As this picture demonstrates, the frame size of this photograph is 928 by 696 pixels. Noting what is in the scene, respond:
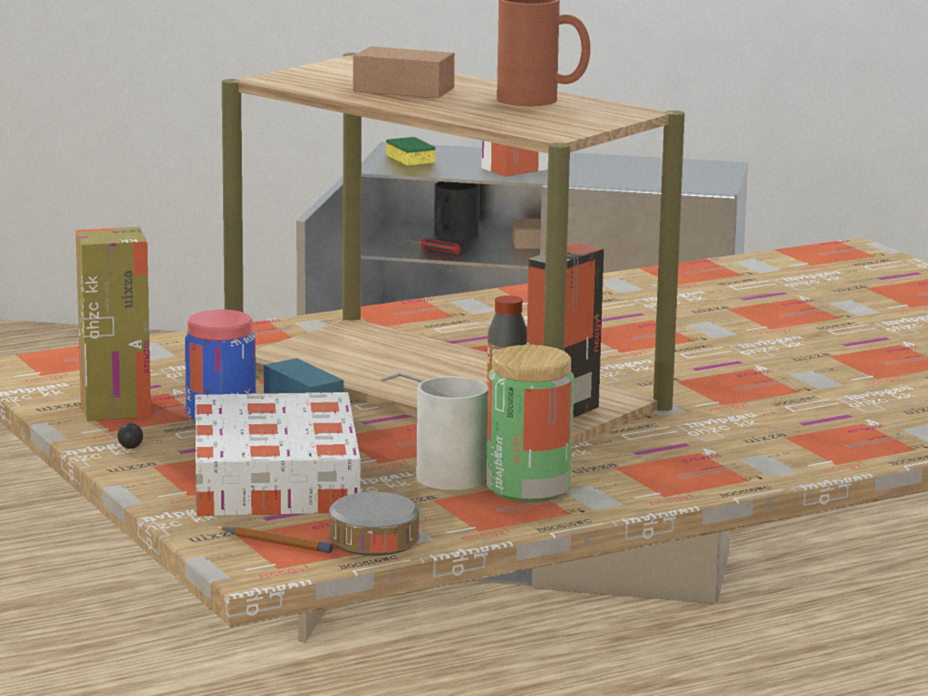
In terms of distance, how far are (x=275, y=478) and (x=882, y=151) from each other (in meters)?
3.31

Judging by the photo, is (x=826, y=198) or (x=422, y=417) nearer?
(x=422, y=417)

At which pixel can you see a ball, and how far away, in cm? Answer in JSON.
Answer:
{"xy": [130, 435], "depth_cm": 274.3}

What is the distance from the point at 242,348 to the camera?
110.55 inches

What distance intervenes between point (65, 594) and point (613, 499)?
84.52 inches

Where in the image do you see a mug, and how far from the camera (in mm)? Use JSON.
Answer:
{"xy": [451, 432], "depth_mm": 2639}

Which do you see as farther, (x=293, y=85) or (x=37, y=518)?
(x=37, y=518)

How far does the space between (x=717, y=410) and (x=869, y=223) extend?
2.88 metres

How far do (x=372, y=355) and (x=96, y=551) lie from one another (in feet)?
6.15

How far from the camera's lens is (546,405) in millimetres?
2594

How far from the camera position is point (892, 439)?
9.255ft

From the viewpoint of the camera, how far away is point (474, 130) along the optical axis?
8.939 ft

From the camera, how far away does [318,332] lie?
3.12 metres

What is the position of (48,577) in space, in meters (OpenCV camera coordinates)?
(-0.730, 0.404, 4.668)

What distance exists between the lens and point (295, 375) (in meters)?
2.85

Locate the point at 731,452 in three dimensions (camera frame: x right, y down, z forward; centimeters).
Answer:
(28.0, 10.9, 277.5)

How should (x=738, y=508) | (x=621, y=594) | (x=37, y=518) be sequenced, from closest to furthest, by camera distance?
(x=738, y=508) < (x=621, y=594) < (x=37, y=518)

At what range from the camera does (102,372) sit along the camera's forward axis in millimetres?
2826

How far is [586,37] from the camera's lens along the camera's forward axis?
2.81 meters
